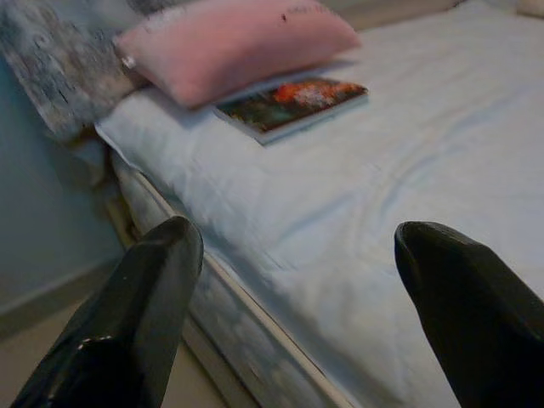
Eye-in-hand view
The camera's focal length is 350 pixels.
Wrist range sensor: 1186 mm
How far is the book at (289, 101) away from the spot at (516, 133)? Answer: Roughly 290 millimeters
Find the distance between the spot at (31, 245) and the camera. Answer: Roughly 852 millimeters
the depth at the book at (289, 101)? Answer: Roughly 512 millimeters
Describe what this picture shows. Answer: A robot's gripper with two dark fingers is in front of a bed with a white cover, a pink pillow and a book with a colourful cover.
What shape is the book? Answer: Flat and rectangular
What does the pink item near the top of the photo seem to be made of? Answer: Soft fabric
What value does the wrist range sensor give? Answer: 1186 mm
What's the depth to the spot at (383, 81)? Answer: Roughly 573 millimeters
